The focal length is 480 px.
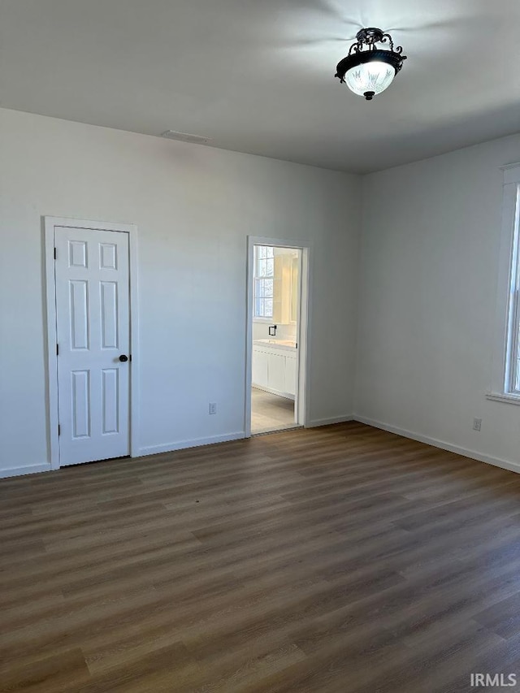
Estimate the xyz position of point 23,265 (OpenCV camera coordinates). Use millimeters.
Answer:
(-1952, -669, 3916)

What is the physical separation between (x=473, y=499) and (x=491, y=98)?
301cm

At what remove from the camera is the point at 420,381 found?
522 cm

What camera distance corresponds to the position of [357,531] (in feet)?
10.5

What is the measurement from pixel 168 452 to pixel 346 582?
253 centimetres

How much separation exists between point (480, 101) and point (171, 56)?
7.37 feet

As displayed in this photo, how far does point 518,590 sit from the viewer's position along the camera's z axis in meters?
2.57

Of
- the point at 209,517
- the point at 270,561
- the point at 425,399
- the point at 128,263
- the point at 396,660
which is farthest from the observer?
the point at 425,399

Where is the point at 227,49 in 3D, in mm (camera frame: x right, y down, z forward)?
(-186, -1721, 2750)

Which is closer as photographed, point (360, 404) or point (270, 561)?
point (270, 561)

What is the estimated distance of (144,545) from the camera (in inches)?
117

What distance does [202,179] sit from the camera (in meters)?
4.66

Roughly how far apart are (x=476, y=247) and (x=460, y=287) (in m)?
0.41

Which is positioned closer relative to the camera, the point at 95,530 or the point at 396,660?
the point at 396,660

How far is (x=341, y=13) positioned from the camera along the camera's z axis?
2.42m

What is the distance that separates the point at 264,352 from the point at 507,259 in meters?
3.73

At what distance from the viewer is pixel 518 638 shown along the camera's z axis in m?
2.19

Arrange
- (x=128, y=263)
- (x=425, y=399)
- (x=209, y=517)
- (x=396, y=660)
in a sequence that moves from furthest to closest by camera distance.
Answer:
(x=425, y=399) > (x=128, y=263) > (x=209, y=517) > (x=396, y=660)

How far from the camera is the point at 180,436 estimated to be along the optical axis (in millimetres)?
4812

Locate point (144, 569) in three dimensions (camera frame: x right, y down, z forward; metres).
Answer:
(-0.66, 1.28, 2.72)

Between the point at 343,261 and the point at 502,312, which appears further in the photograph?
the point at 343,261

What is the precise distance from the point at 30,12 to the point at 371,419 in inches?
198

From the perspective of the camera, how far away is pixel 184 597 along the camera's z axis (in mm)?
2475
